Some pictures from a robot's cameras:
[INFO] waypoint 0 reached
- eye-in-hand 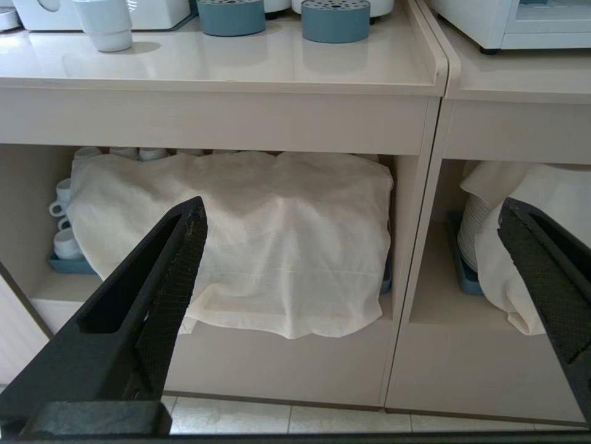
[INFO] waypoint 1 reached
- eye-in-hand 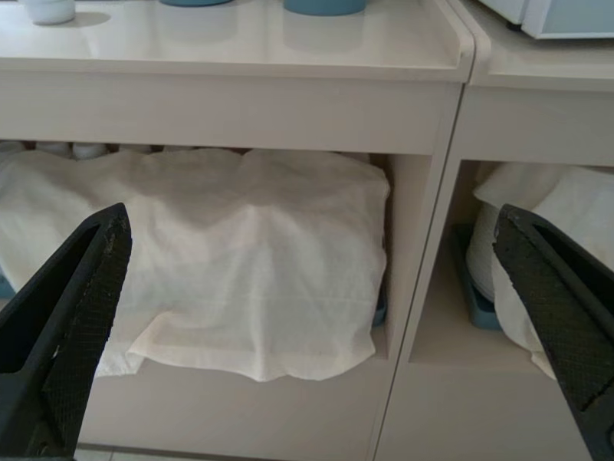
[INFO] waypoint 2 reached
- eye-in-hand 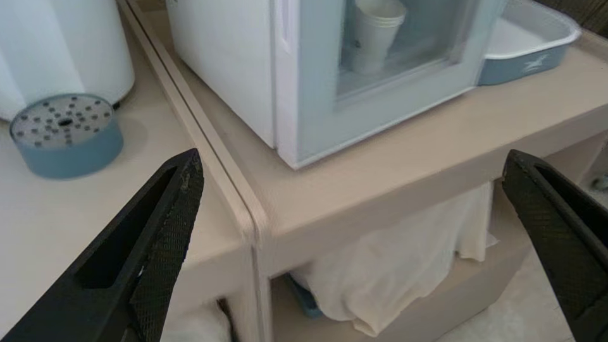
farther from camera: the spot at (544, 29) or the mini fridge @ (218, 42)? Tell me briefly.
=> The spot at (544, 29) is further away.
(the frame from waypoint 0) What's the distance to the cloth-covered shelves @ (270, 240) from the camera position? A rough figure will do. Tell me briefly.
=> Roughly 82 centimetres from the viewpoint.
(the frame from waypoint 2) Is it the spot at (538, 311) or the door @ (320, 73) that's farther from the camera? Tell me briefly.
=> The spot at (538, 311) is farther.
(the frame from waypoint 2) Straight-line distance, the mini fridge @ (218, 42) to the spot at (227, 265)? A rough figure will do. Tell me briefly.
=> About 30 centimetres.
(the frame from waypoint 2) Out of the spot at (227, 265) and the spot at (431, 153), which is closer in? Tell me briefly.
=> It's the spot at (227, 265).
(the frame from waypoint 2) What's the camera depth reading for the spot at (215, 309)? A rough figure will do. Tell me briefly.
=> Maybe 76 centimetres.
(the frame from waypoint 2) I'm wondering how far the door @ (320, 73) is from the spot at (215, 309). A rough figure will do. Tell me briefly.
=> They're about 51 centimetres apart.
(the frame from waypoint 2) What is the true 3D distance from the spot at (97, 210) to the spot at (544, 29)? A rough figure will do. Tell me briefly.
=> About 93 centimetres, straight-line.
